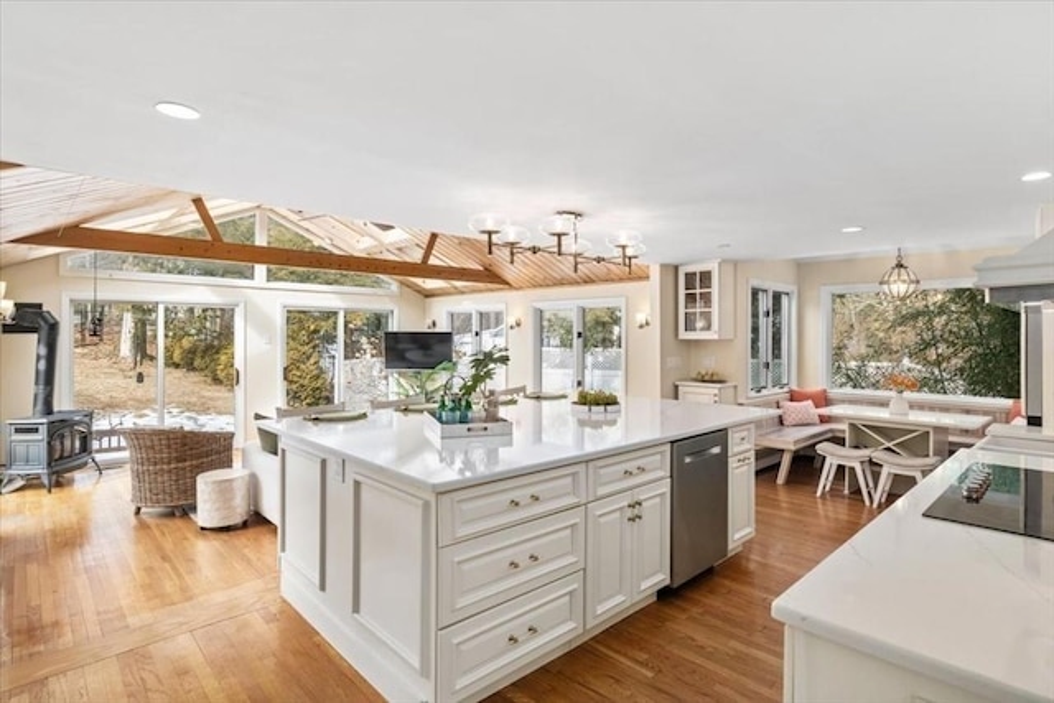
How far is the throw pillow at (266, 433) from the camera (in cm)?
431.8
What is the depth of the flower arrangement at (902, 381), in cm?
509.4
